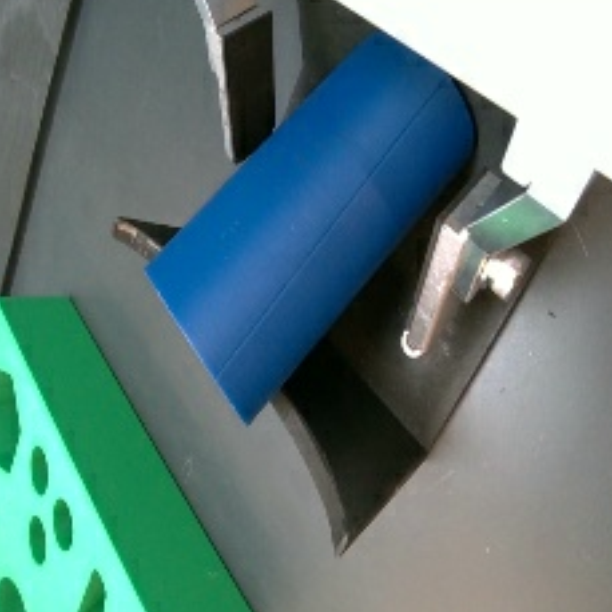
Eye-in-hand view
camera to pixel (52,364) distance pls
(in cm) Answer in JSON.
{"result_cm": 25.9}
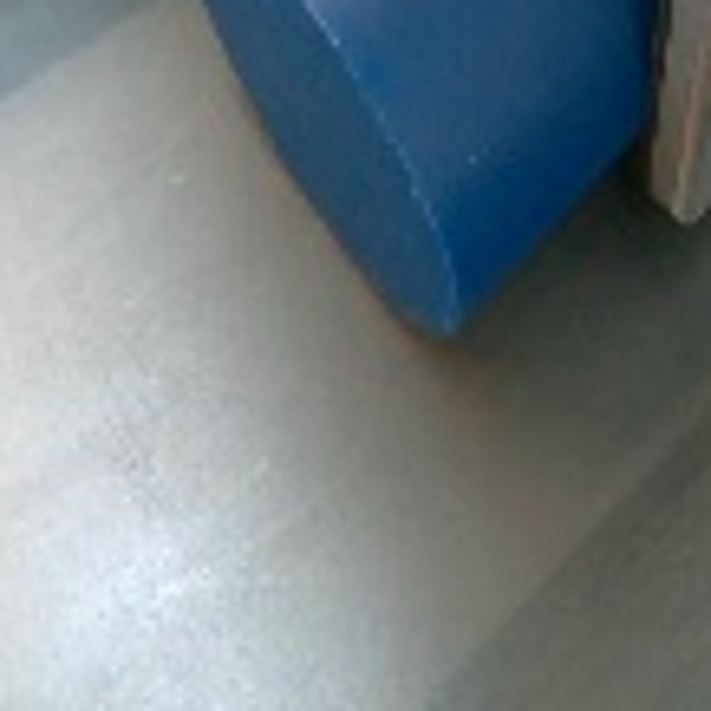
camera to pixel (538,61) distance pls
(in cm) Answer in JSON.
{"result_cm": 11.3}
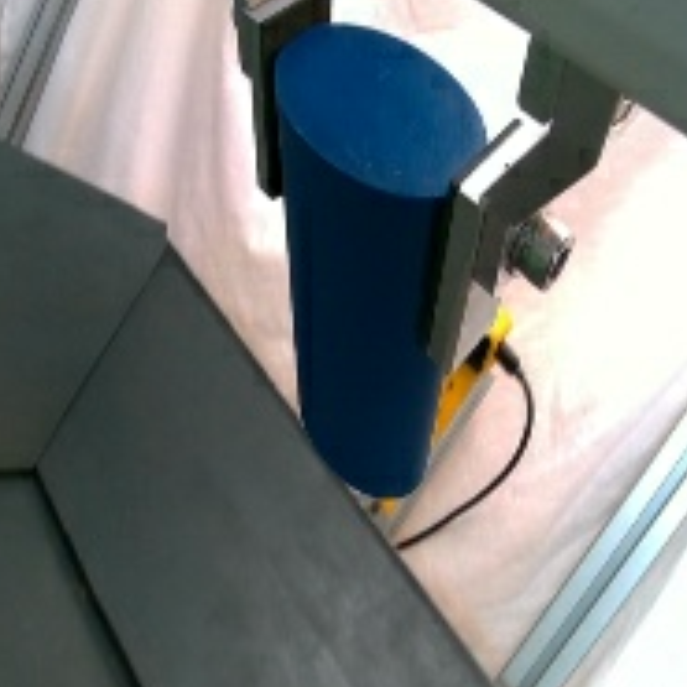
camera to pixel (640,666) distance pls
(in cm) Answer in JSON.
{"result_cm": 46.0}
